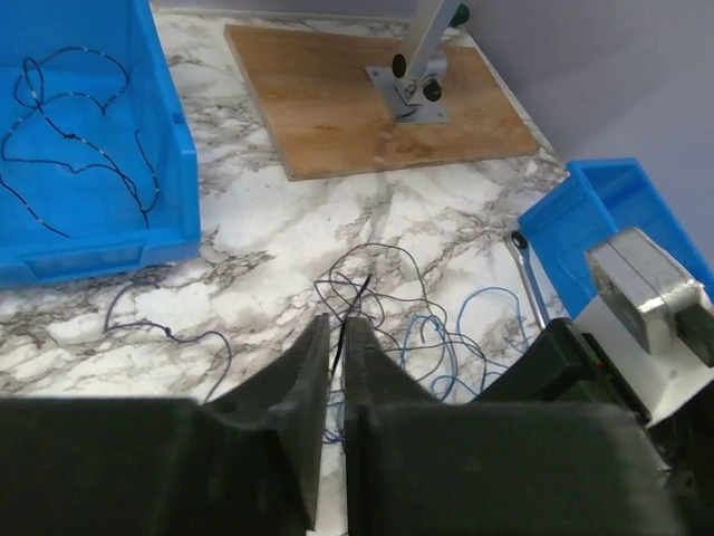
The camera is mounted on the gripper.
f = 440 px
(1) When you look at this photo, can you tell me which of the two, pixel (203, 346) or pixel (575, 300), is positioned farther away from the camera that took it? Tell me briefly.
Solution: It would be pixel (575, 300).
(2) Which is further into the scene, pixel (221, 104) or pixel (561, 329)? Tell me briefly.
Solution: It's pixel (221, 104).
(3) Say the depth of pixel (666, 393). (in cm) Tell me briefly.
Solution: Depth: 18.8 cm.
